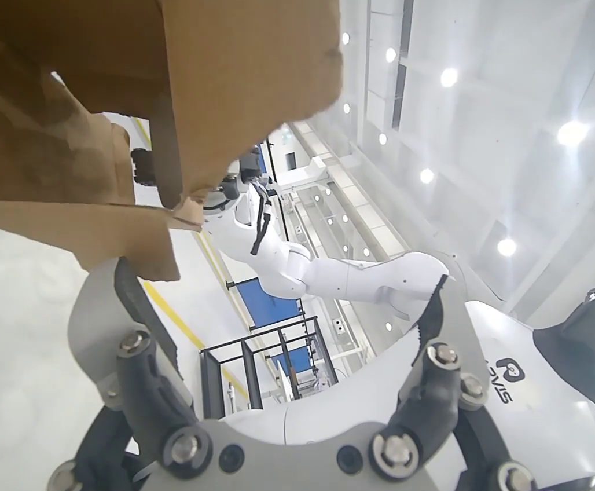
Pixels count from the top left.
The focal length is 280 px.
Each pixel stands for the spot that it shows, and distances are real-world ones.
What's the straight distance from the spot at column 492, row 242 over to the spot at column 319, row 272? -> 4.64 m.
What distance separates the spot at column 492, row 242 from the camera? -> 4.16 m.
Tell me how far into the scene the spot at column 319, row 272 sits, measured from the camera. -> 0.56 m.
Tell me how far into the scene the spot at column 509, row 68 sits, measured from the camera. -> 3.33 m.
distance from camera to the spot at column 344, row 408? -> 0.42 m.
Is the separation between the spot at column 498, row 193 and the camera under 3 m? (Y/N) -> N.
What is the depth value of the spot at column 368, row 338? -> 5.31 m.
